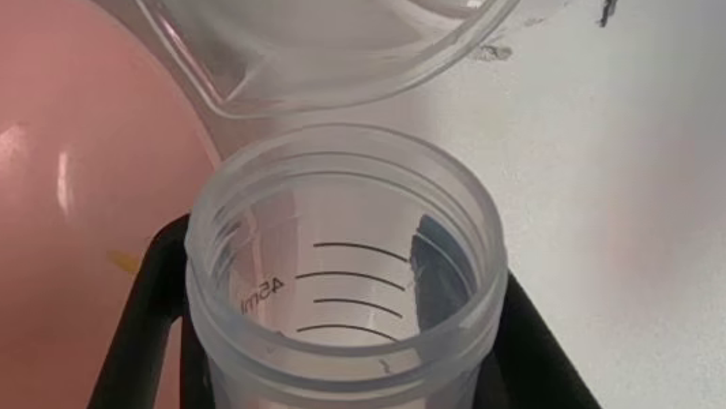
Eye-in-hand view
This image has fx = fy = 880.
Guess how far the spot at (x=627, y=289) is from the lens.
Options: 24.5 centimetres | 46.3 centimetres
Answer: 24.5 centimetres
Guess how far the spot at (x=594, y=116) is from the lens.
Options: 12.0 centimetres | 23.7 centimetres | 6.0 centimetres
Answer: 23.7 centimetres
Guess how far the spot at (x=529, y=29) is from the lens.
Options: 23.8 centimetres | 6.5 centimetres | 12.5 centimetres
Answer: 23.8 centimetres
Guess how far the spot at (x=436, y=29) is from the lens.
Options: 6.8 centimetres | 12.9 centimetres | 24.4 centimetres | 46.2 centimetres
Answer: 24.4 centimetres
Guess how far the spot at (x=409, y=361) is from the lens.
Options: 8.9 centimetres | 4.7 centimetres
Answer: 8.9 centimetres
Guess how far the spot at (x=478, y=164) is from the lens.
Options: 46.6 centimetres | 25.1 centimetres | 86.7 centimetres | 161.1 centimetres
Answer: 25.1 centimetres
